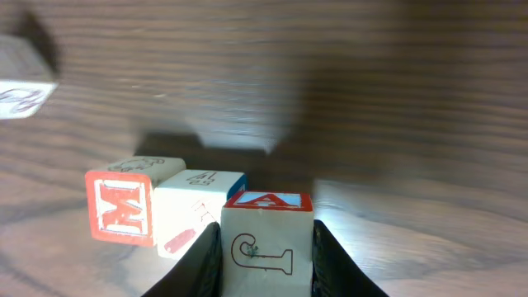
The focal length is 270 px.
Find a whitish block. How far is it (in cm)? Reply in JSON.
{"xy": [266, 218], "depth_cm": 8.2}
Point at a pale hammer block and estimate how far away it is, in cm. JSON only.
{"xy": [28, 85], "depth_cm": 12.5}
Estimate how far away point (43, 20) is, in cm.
13.4
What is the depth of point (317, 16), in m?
0.11
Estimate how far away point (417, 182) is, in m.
0.11
